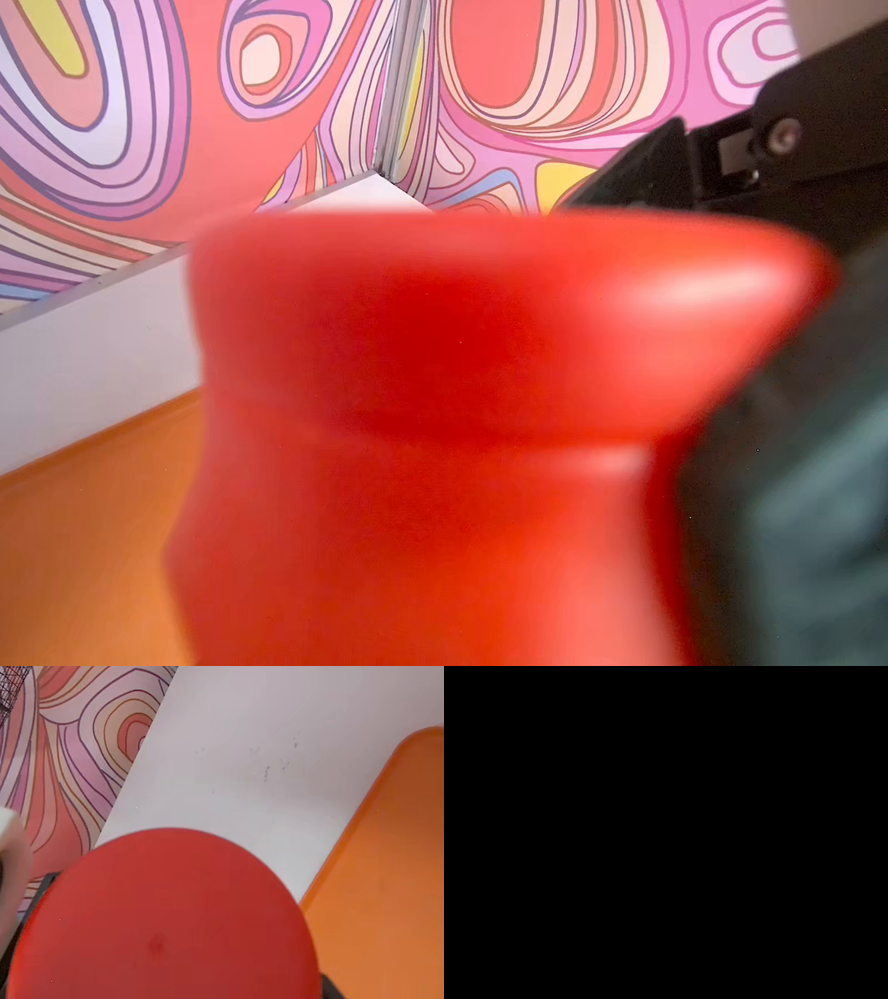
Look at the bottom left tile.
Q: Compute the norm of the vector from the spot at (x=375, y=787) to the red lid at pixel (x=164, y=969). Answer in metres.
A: 0.410
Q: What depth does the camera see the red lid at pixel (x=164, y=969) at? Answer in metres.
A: 0.075
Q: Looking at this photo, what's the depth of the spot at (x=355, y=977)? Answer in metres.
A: 0.398
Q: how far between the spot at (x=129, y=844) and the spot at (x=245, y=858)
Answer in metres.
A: 0.025
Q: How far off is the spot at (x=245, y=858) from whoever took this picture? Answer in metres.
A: 0.088
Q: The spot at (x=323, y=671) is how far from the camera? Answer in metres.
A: 0.552
